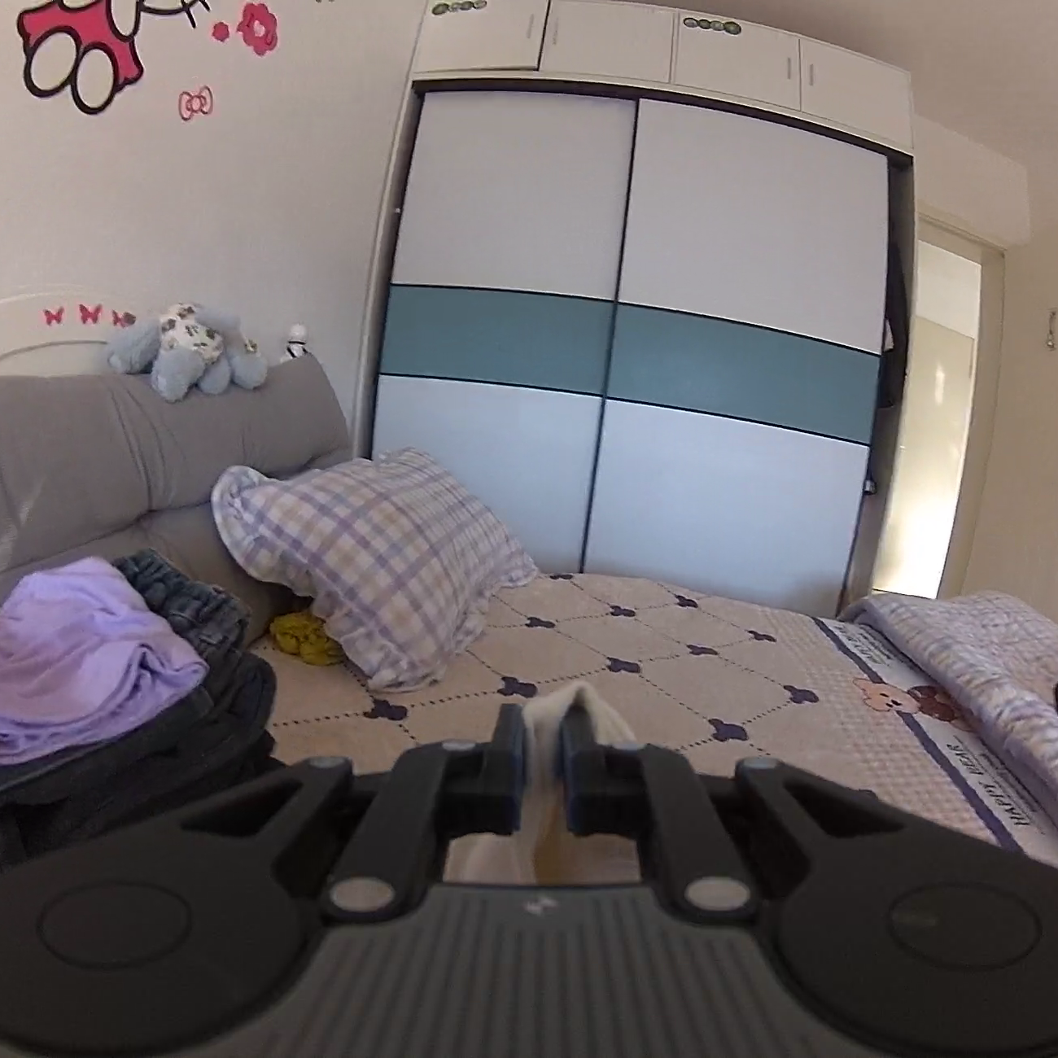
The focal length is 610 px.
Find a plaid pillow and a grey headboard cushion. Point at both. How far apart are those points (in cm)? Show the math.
Plaid pillow: at (375, 562), depth ≈ 86.2 cm
Grey headboard cushion: at (58, 456), depth ≈ 50.9 cm
Gap in the image plane ≈ 31.8 cm
Depth gap = 86.2 − 50.9 = 35.3 cm
Total distance = √(gap in the image plane² + depth gap²) = √(31.8² + 35.3²) = 47.5 cm
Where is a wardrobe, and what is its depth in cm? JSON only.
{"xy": [627, 343], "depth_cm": 175.6}
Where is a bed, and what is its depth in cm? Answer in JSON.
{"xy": [668, 651], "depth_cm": 109.5}
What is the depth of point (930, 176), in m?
1.81
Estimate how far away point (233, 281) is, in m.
1.06
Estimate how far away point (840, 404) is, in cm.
171.5
